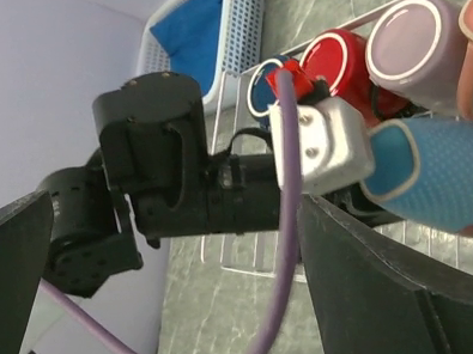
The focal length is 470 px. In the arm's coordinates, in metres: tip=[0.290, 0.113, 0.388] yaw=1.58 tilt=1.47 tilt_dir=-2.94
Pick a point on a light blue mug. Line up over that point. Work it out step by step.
Light blue mug: pixel (460, 177)
Going straight down, the gripper lands: right of the image
Gap right in the image ≈ -0.026 m
Gap up in the image ≈ 0.064 m
Image right, in the arm's axes = (cos(yaw), sin(yaw)) = (cos(1.58), sin(1.58)) = (-0.009, 1.000)
Image up, in the arm's axes = (-sin(yaw), cos(yaw)) = (-1.000, -0.009)
Move = gap right × image right + gap up × image up = -0.026 × (-0.009, 1.000) + 0.064 × (-1.000, -0.009) = (-0.064, -0.027) m
Target = tip + move = (0.290, 0.113) + (-0.064, -0.027) = (0.226, 0.086) m
Distance to move = √((-0.064)² + (-0.027)²) = 0.069 m
Already lined up (within 0.02 m)? 0.069 ≥ 0.02, so no
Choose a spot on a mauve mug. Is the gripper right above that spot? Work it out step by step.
Mauve mug: pixel (417, 42)
Going straight down, the gripper lands: right of the image
Gap right in the image ≈ -0.045 m
Gap up in the image ≈ 0.195 m
Image right, in the arm's axes = (cos(yaw), sin(yaw)) = (cos(1.58), sin(1.58)) = (-0.009, 1.000)
Image up, in the arm's axes = (-sin(yaw), cos(yaw)) = (-1.000, -0.009)
Move = gap right × image right + gap up × image up = -0.045 × (-0.009, 1.000) + 0.195 × (-1.000, -0.009) = (-0.195, -0.047) m
Target = tip + move = (0.290, 0.113) + (-0.195, -0.047) = (0.095, 0.066) m
Distance to move = √((-0.195)² + (-0.047)²) = 0.201 m
Lined up (within 0.02 m)? 0.201 ≥ 0.02, so no
